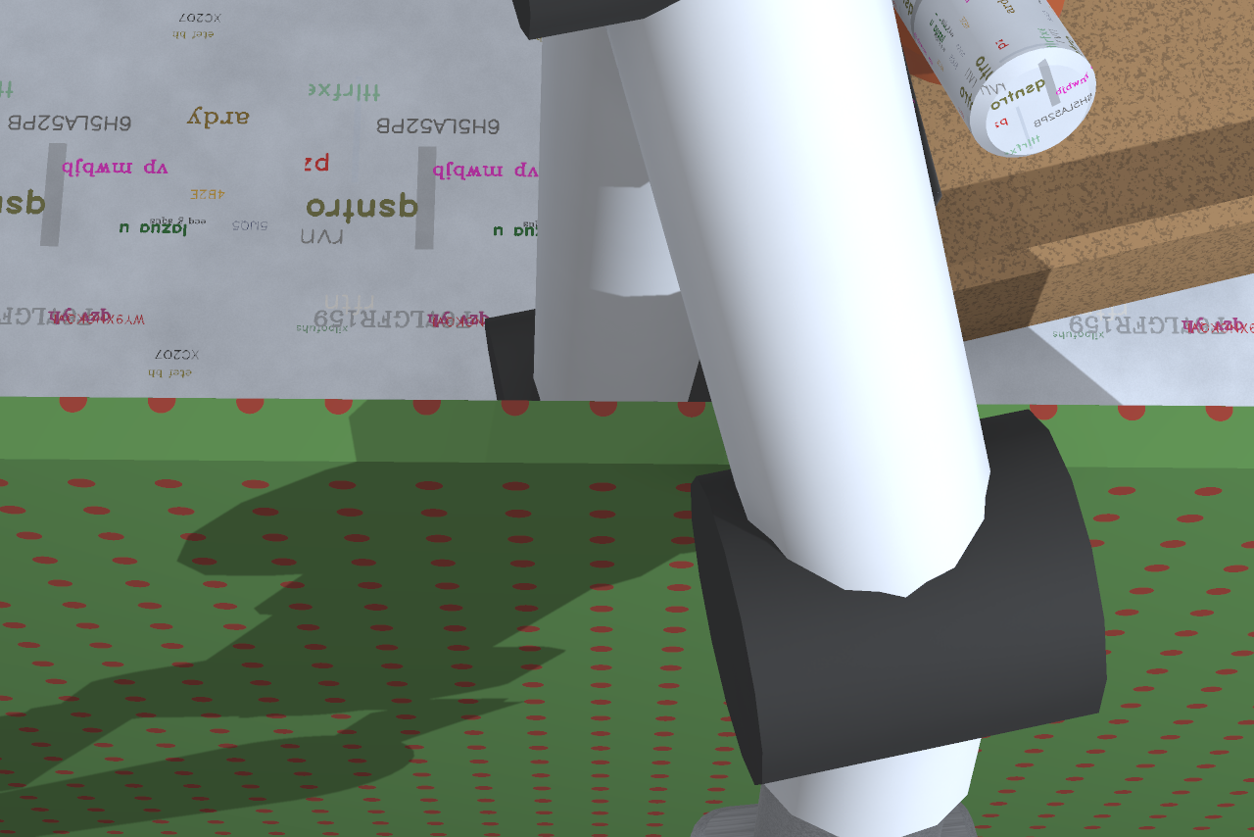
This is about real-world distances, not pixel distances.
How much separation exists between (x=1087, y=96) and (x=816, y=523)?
2.152ft

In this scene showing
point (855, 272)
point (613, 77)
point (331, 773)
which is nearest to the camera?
point (855, 272)

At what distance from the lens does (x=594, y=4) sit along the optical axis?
1.950ft

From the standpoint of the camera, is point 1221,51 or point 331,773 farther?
point 1221,51

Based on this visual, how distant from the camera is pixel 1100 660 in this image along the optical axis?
2.366 feet

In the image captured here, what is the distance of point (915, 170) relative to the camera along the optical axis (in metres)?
0.66

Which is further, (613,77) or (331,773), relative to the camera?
(331,773)

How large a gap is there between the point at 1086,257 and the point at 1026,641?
0.62 m

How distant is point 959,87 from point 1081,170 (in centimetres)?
13.2

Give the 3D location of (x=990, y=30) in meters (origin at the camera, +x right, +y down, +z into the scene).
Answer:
(0.178, -0.189, 1.295)

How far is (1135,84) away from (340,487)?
73.2 centimetres

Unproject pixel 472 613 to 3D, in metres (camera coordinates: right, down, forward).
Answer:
(-0.055, 0.070, 0.949)

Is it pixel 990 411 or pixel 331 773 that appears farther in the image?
pixel 331 773

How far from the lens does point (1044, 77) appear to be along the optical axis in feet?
4.21

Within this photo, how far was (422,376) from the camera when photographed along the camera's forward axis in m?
1.36

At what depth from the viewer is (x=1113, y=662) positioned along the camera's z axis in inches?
39.67

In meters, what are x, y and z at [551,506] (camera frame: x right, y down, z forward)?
(-0.024, 0.028, 0.836)

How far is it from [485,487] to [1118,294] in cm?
62.9

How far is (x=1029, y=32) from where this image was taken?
1.29 metres

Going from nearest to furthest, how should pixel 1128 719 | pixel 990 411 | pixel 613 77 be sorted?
pixel 613 77
pixel 990 411
pixel 1128 719

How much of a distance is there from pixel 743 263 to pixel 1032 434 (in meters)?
0.13

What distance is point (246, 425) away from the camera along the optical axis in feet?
2.63

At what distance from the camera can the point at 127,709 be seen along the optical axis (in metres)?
1.08
